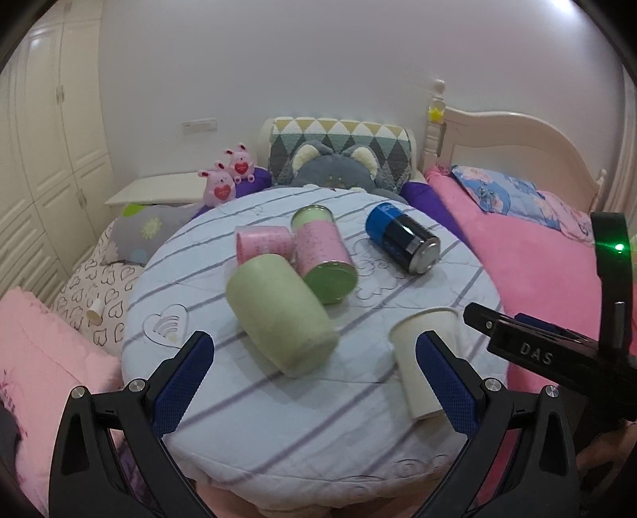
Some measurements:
Point (433, 183) — depth? Roughly is fine.

1.05 meters

Which is closest to the camera between point (314, 149) and point (218, 301)?

point (218, 301)

Could you estimate how far point (110, 265) is from the camera? Roughly is fine.

0.94 meters

Compared to point (463, 390), how much farther from the lens is point (360, 104)? Roughly is fine.

0.96 meters

What's the depth to point (245, 283)? Roughly is fine.

0.22 meters

Point (218, 301) is how far from point (463, 390)? Roughly is fine.

0.28 meters

Measure how far point (433, 183) and point (314, 149) are from each other. Roughly is fine.

0.59 meters

